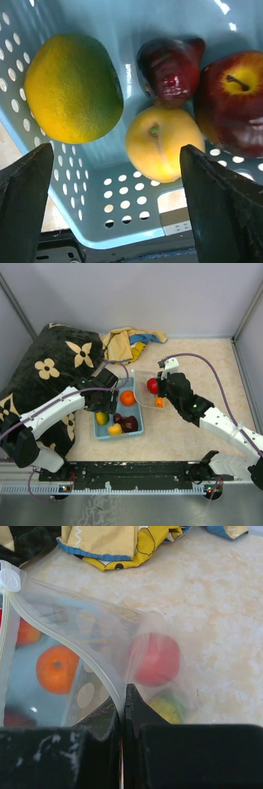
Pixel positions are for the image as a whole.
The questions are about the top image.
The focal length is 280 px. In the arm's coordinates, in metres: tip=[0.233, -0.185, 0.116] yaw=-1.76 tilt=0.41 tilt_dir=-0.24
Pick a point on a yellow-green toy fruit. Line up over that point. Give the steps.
Yellow-green toy fruit: pixel (72, 86)
Spot straight below the gripper: (116, 116)
Error right in the picture ≈ -0.025 m
Error up in the picture ≈ 0.027 m
Picture right, in the arm's axes = (cos(yaw), sin(yaw)) = (cos(-1.76), sin(-1.76)) = (-0.188, -0.982)
Picture up, in the arm's axes = (-sin(yaw), cos(yaw)) = (0.982, -0.188)
Move = error right · picture right + error up · picture up = -0.025 · (-0.188, -0.982) + 0.027 · (0.982, -0.188) = (0.031, 0.019) m
New position = tip + move = (0.233, -0.185) + (0.031, 0.019) = (0.264, -0.166) m
Length of the move = √(0.031² + 0.019²) = 0.036 m
Lined up already (within 0.02 m)? 0.036 ≥ 0.02, so no
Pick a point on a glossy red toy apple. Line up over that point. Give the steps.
Glossy red toy apple: pixel (250, 102)
Spot straight below the gripper: (116, 116)
Error right in the picture ≈ 0.088 m
Error up in the picture ≈ 0.009 m
Picture right, in the arm's axes = (cos(yaw), sin(yaw)) = (cos(-1.76), sin(-1.76)) = (-0.188, -0.982)
Picture up, in the arm's axes = (-sin(yaw), cos(yaw)) = (0.982, -0.188)
Move = error right · picture right + error up · picture up = 0.088 · (-0.188, -0.982) + 0.009 · (0.982, -0.188) = (-0.008, -0.088) m
New position = tip + move = (0.233, -0.185) + (-0.008, -0.088) = (0.225, -0.273) m
Length of the move = √((-0.008)² + (-0.088)²) = 0.088 m
Lined up already (within 0.02 m)? 0.088 ≥ 0.02, so no
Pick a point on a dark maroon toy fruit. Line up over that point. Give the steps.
Dark maroon toy fruit: pixel (171, 68)
Spot straight below the gripper: (116, 116)
Error right in the picture ≈ 0.036 m
Error up in the picture ≈ 0.028 m
Picture right, in the arm's axes = (cos(yaw), sin(yaw)) = (cos(-1.76), sin(-1.76)) = (-0.188, -0.982)
Picture up, in the arm's axes = (-sin(yaw), cos(yaw)) = (0.982, -0.188)
Move = error right · picture right + error up · picture up = 0.036 · (-0.188, -0.982) + 0.028 · (0.982, -0.188) = (0.021, -0.041) m
New position = tip + move = (0.233, -0.185) + (0.021, -0.041) = (0.254, -0.226) m
Length of the move = √(0.021² + (-0.041)²) = 0.046 m
Lined up already (within 0.02 m)? 0.046 ≥ 0.02, so no
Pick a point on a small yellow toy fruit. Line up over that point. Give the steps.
Small yellow toy fruit: pixel (163, 143)
Spot straight below the gripper: (116, 116)
Error right in the picture ≈ 0.035 m
Error up in the picture ≈ -0.027 m
Picture right, in the arm's axes = (cos(yaw), sin(yaw)) = (cos(-1.76), sin(-1.76)) = (-0.188, -0.982)
Picture up, in the arm's axes = (-sin(yaw), cos(yaw)) = (0.982, -0.188)
Move = error right · picture right + error up · picture up = 0.035 · (-0.188, -0.982) + (-0.027) · (0.982, -0.188) = (-0.033, -0.029) m
New position = tip + move = (0.233, -0.185) + (-0.033, -0.029) = (0.200, -0.214) m
Length of the move = √((-0.033)² + (-0.029)²) = 0.044 m
Lined up already (within 0.02 m)? 0.044 ≥ 0.02, so no
